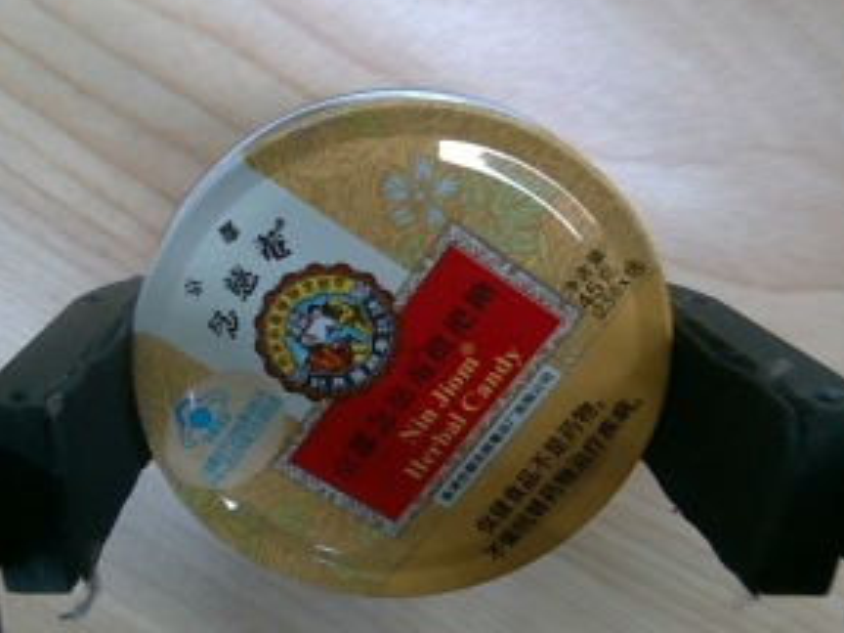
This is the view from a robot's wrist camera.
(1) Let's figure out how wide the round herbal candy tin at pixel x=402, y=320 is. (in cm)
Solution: Maybe 6 cm.
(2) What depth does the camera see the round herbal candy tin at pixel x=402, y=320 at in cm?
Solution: Close to 7 cm.
